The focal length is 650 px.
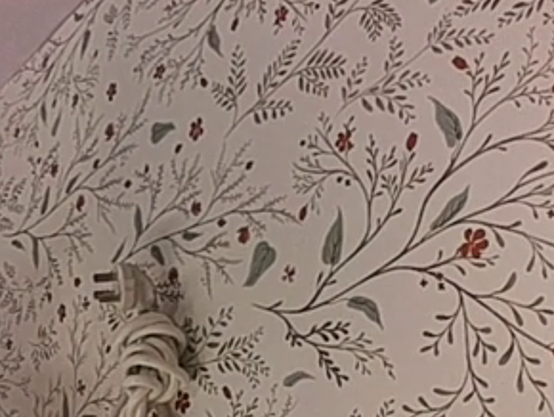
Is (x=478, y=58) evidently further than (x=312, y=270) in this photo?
No

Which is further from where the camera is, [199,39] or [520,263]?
[199,39]

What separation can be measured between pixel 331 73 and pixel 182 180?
0.15 meters

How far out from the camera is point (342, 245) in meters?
0.38

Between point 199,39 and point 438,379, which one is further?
point 199,39

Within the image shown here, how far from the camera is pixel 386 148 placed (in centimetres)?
36.4

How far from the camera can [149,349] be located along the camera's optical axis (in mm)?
429

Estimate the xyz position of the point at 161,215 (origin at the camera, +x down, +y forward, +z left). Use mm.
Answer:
(5, 500, 89)

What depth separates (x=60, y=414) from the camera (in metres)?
0.57

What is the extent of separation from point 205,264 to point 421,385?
7.39 inches

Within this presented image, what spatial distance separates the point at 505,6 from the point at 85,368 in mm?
443

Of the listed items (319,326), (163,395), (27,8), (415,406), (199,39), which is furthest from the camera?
(27,8)

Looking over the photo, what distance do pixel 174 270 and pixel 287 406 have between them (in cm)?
14.7

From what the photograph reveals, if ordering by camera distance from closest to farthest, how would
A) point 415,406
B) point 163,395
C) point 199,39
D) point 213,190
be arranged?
point 415,406, point 163,395, point 213,190, point 199,39

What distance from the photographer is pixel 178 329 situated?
1.457 ft

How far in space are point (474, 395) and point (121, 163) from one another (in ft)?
1.20

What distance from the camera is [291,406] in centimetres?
38.3

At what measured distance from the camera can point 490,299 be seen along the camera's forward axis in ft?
1.01

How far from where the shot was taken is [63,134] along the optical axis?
641 millimetres

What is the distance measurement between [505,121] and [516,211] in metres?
0.05

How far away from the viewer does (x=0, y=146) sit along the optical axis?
758 mm

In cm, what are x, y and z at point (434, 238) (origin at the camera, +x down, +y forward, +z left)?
(1.5, 33.4, -8.2)

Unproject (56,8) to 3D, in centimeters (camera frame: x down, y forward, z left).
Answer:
(-21.9, 66.2, 23.8)
